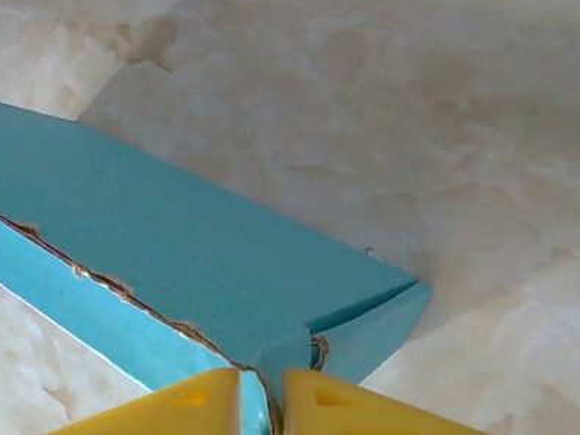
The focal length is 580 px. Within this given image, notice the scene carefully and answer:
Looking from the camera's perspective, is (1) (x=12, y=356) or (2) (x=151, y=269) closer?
(2) (x=151, y=269)

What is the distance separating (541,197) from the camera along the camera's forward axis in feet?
0.709

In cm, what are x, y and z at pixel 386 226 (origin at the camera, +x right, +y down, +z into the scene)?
(3.9, 0.4, 23.8)

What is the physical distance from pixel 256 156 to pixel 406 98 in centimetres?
7.1

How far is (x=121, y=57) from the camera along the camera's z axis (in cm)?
29.1

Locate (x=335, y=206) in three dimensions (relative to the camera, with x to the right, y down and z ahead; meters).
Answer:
(0.019, -0.005, 0.246)

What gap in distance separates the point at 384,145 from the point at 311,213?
1.68 inches

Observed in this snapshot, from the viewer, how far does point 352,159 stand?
9.59 inches

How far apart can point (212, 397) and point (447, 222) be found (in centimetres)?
16.7

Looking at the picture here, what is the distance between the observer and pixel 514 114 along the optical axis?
0.721 ft

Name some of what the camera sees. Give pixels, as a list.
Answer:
- box (155, 248)

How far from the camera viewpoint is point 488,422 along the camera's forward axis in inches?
8.75

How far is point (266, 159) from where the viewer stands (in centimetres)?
25.9

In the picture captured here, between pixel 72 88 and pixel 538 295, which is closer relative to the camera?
pixel 538 295

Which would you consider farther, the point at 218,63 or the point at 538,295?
the point at 218,63

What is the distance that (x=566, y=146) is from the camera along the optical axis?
0.213m

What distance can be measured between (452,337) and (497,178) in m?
0.063

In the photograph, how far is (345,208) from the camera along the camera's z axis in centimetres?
24.4
